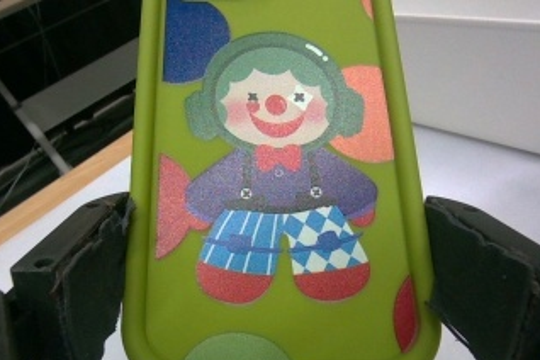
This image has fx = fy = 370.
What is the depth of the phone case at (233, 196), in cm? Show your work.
Physical span ~ 6.8 cm
Edges: (131, 196), (420, 196)
Span in the image = 420 - 131 = 289 px
Distance from the camera = focal length * physical span / span in the image = 370 * 6.8 / 289 = 8.7 cm
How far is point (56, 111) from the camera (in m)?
1.58
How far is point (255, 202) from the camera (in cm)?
8.6
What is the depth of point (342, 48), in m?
0.10
